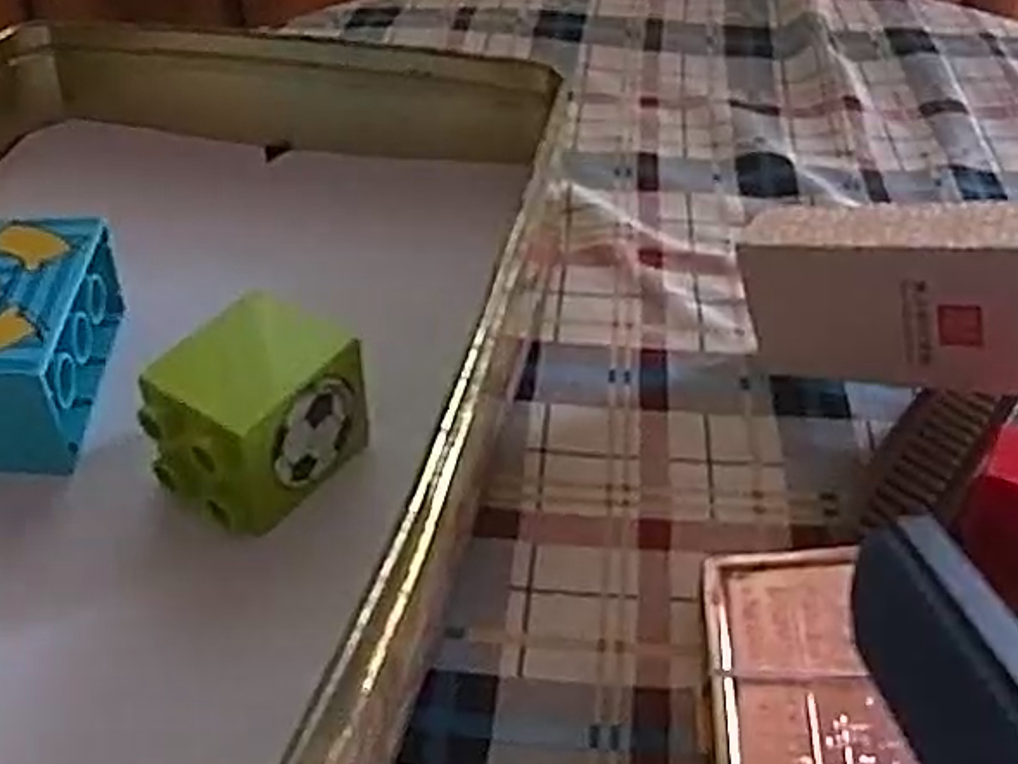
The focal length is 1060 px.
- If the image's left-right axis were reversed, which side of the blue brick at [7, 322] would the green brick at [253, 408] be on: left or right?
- left
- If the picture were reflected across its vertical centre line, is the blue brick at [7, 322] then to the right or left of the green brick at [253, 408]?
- right
